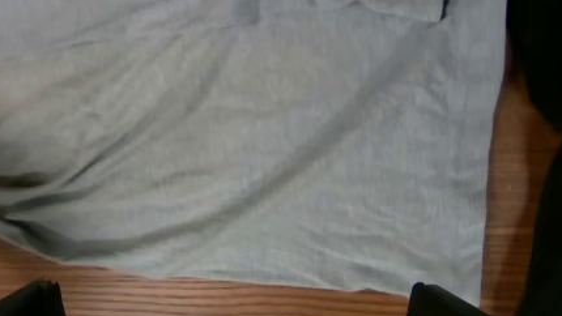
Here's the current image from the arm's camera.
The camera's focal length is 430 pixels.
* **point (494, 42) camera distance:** 9.1 inches
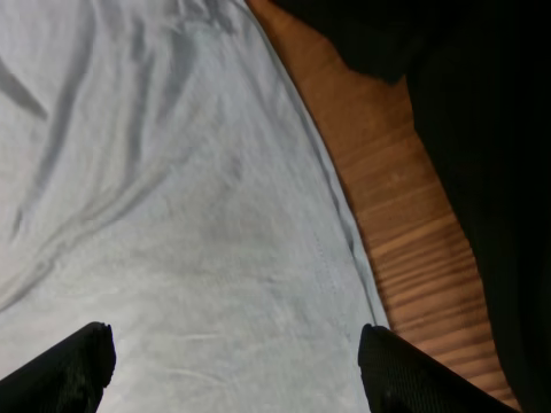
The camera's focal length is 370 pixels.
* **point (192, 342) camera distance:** 9.8 inches
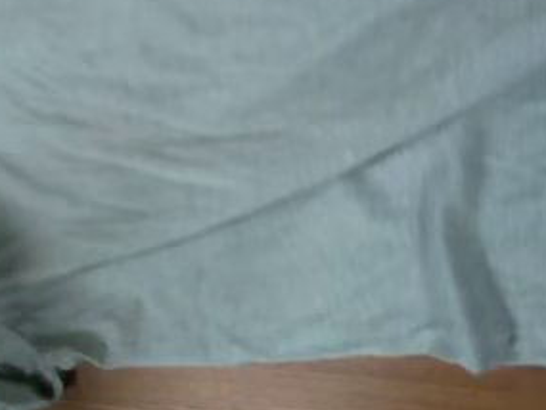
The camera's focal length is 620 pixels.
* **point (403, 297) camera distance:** 11.9 inches
